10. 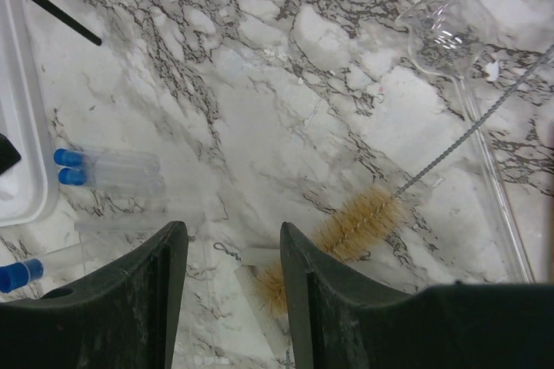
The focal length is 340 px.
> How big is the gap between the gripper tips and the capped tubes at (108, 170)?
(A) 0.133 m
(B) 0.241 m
(A) 0.133 m
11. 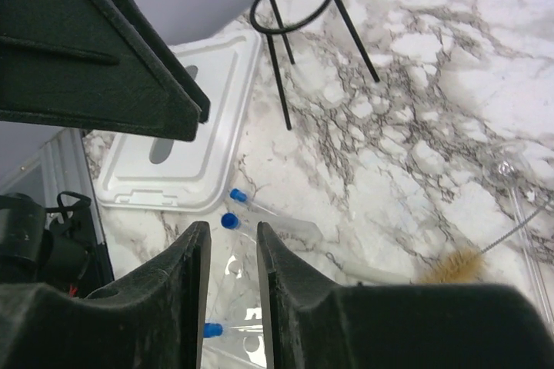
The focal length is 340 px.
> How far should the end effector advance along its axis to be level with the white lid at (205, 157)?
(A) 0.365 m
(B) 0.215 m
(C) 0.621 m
(B) 0.215 m
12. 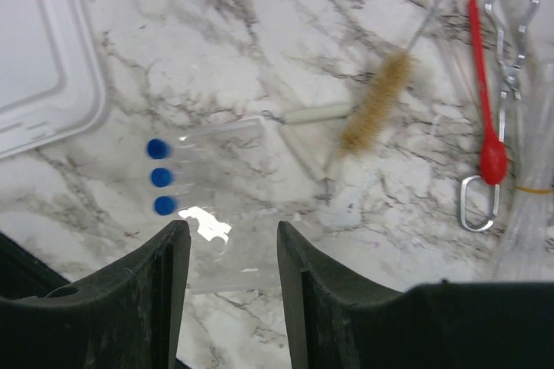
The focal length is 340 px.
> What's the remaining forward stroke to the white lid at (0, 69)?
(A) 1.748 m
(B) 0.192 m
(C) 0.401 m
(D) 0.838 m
(B) 0.192 m
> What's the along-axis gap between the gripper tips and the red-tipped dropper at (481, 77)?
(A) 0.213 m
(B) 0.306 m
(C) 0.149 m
(C) 0.149 m
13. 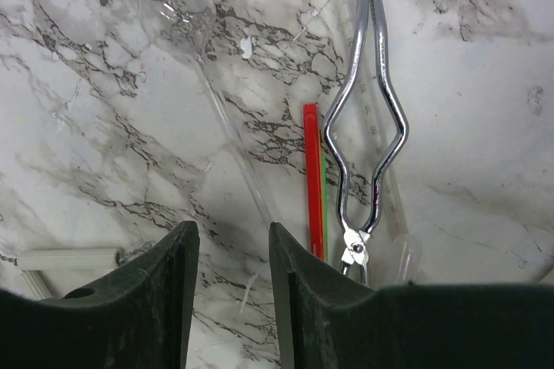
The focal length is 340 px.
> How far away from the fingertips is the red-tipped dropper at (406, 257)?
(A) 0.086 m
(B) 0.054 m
(A) 0.086 m
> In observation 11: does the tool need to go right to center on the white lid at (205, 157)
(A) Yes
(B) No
(B) No
